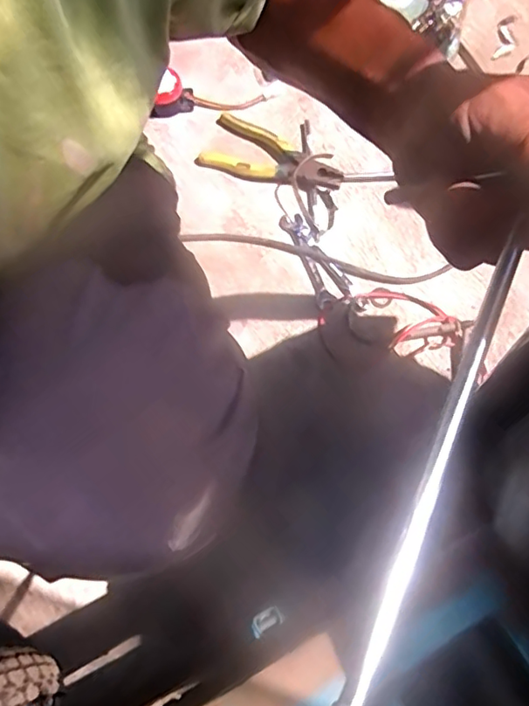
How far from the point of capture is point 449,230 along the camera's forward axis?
29.6 cm

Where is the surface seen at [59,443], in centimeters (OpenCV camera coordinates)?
(-8.7, 3.8, 23.9)

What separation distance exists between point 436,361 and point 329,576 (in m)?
0.29

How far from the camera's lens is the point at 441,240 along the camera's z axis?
1.002 feet

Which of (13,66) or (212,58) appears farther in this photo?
(212,58)

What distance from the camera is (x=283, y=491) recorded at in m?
0.67

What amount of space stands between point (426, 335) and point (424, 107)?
1.521 feet

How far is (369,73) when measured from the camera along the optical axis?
0.34 m

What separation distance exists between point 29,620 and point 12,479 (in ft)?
1.62

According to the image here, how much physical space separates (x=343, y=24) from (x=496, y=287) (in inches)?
8.79

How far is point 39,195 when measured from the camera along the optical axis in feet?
0.91

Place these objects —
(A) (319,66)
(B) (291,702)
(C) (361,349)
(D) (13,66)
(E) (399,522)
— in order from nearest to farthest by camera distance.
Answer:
(D) (13,66), (B) (291,702), (A) (319,66), (E) (399,522), (C) (361,349)

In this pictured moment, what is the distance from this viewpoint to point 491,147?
0.841 ft

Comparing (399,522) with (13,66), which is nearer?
(13,66)

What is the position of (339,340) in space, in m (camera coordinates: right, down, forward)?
(0.095, -0.016, 0.723)

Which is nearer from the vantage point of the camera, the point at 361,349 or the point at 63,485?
the point at 63,485

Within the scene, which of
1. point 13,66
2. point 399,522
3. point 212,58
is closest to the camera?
point 13,66

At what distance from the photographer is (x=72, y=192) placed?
288 millimetres

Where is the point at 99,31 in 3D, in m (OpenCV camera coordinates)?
(-0.074, -0.144, 0.254)

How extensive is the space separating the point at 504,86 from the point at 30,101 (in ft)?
0.69

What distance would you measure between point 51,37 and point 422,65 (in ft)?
0.64

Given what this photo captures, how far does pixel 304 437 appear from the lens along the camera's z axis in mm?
681

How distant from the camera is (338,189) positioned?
77.3 centimetres
